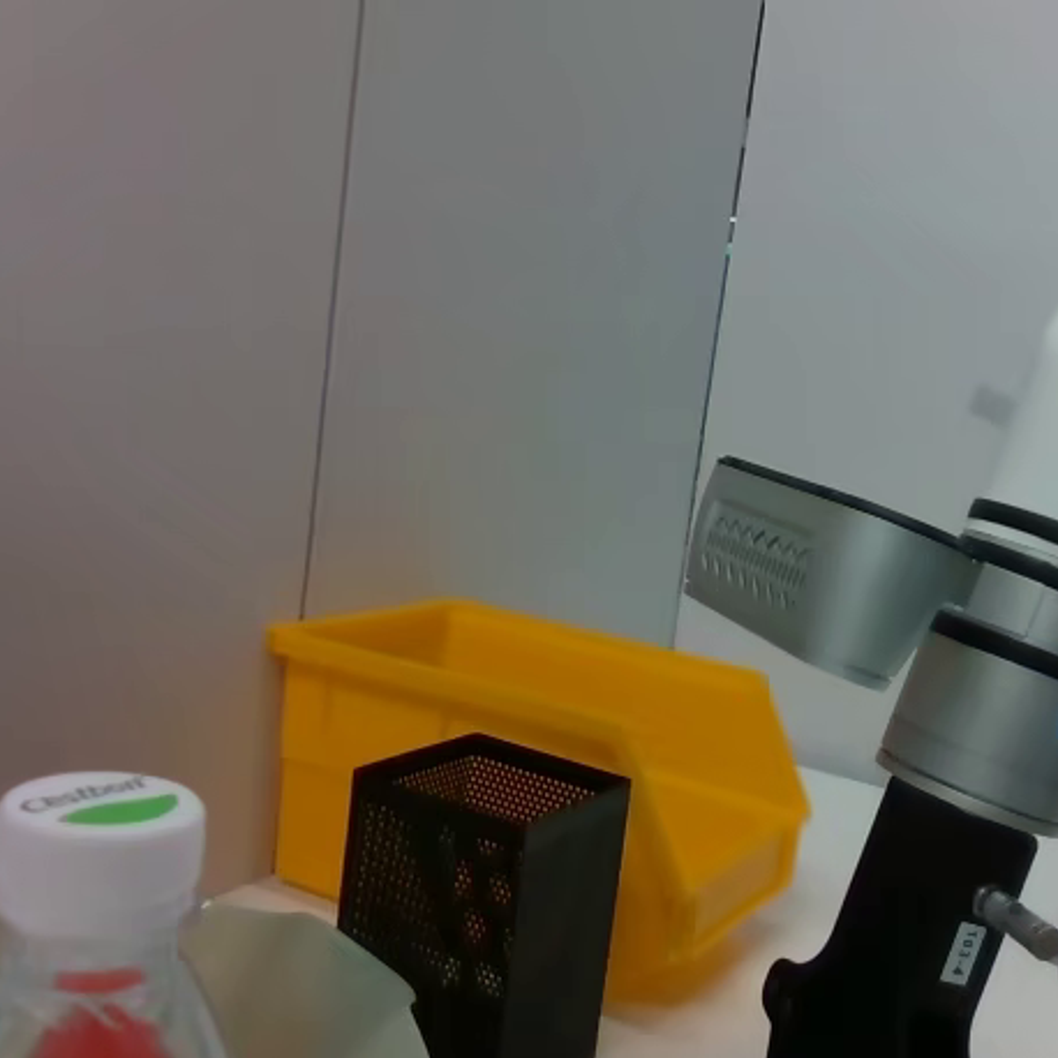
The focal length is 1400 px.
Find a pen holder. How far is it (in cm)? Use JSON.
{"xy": [486, 922], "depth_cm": 45.7}
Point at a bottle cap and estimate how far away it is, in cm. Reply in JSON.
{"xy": [95, 825], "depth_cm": 22.2}
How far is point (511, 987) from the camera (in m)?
0.459
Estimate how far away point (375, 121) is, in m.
0.622
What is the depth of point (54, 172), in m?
0.481
